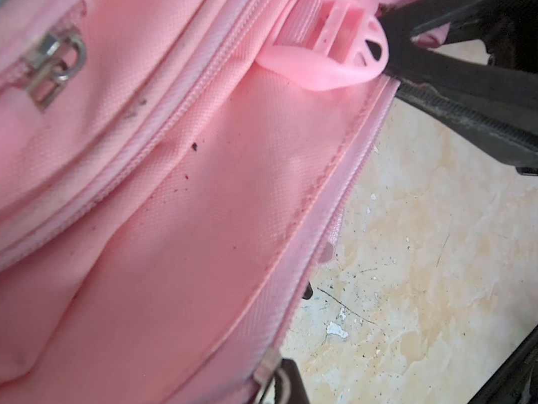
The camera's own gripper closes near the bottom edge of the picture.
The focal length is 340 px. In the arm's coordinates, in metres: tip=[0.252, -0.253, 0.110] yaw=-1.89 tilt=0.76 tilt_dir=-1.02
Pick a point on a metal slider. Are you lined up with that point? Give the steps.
Metal slider: at (265, 391)
Spot straight below the gripper: (164, 309)
Error right in the image ≈ -0.010 m, after correcting for the viewing angle (in raw pixels, the point is right of the landing spot)
Error up in the image ≈ 0.007 m, after correcting for the viewing angle (in raw pixels, the point is below the landing spot)
Image right, in the arm's axes = (cos(yaw), sin(yaw)) = (cos(-1.89), sin(-1.89)) = (-0.314, -0.949)
Image up, in the arm's axes = (-sin(yaw), cos(yaw)) = (0.949, -0.314)
Move = error right * image right + error up * image up = -0.010 * (-0.314, -0.949) + 0.007 * (0.949, -0.314) = (0.010, 0.007) m
New position = tip + move = (0.252, -0.253) + (0.010, 0.007) = (0.262, -0.246) m
Distance to move = sqrt(0.010^2 + 0.007^2) = 0.012 m
Lined up (within 0.02 m)? 0.012 < 0.02, so yes
